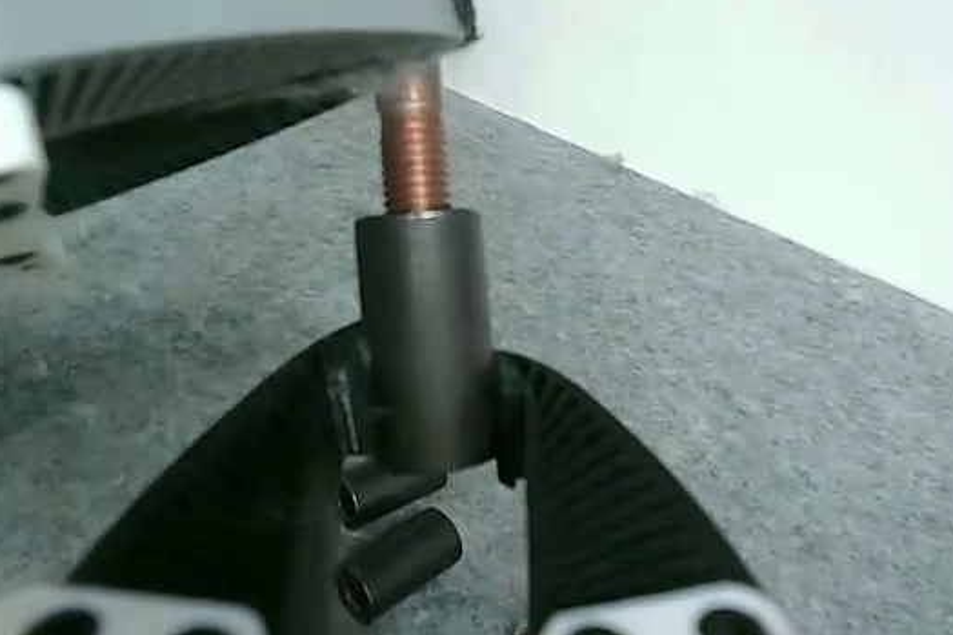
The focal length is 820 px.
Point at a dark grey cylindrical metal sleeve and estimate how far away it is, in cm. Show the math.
Location: (421, 262)
Endpoints: (417, 216), (438, 472)
Apparent size = √((438 − 417)² + (472 − 216)²) = 257 px
Physical size ≈ 3.4 cm
Distance from the camera = focal length × physical size ÷ apparent size = 820 × 3.4 ÷ 257 = 10.8 cm
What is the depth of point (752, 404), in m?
0.339
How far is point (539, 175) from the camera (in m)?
0.491
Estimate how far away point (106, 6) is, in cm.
7.0
